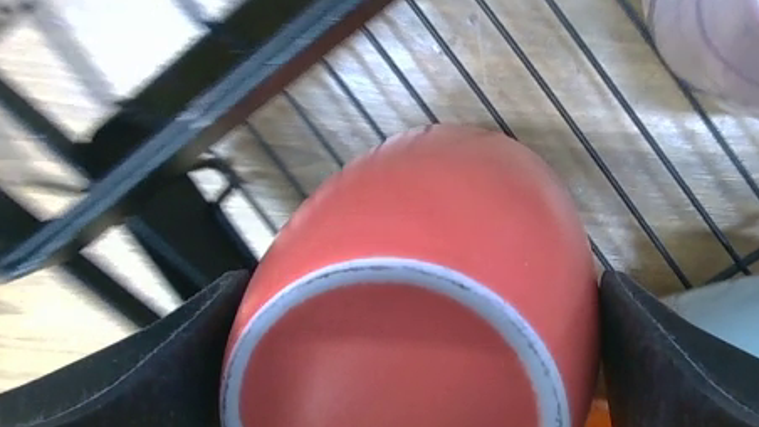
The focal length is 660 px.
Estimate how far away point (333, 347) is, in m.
0.10
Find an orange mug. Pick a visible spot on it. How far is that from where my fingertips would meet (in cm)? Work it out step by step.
Where the fingertips would meet: pixel (427, 289), depth: about 14.9 cm
Orange mug: pixel (410, 370), depth: about 10.3 cm
Ahead = object depth - fingertip depth = 10.3 - 14.9 = -4.6 cm
Right of the fingertips: about -0.1 cm
Down from the fingertips: about 0.7 cm
Total distance = sqrt(ahead^2 + right^2 + down^2) = sqrt((-4.6)^2 + (-0.1)^2 + 0.7^2) = 4.7 cm
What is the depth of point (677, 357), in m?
0.09
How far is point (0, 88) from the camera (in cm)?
17.3
